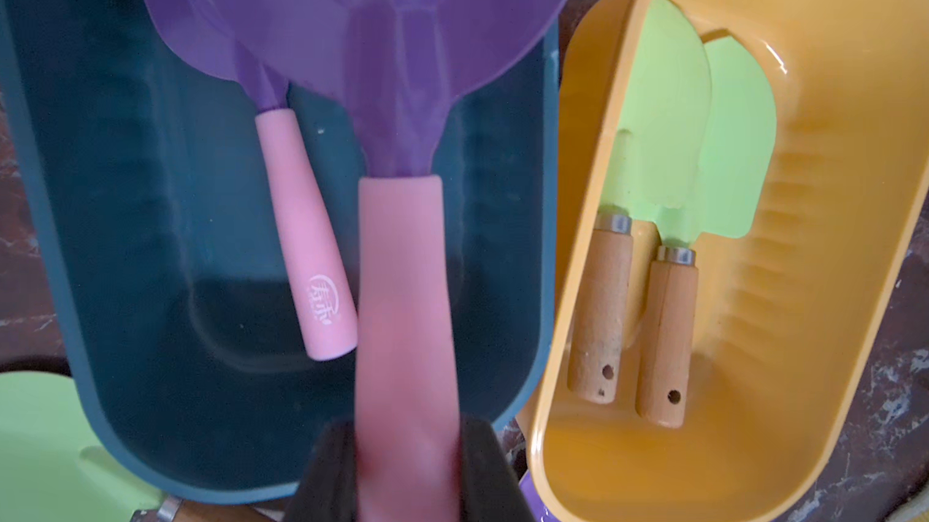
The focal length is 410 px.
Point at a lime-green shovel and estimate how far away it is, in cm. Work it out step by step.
Pixel: (740, 129)
Endpoints: (647, 419), (751, 55)
Apparent span = √((751 − 647)² + (419 − 55)²) = 379 px
True span ≈ 19.0 cm
Depth = focal length × true span / apparent span = 410 × 19.0 / 379 = 20.6 cm
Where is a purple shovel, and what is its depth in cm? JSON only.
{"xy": [197, 37], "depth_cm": 16.5}
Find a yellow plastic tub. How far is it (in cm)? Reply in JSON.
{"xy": [842, 15], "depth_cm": 19.7}
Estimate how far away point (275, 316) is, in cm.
20.2
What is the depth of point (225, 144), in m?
0.184
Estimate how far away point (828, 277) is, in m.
0.211
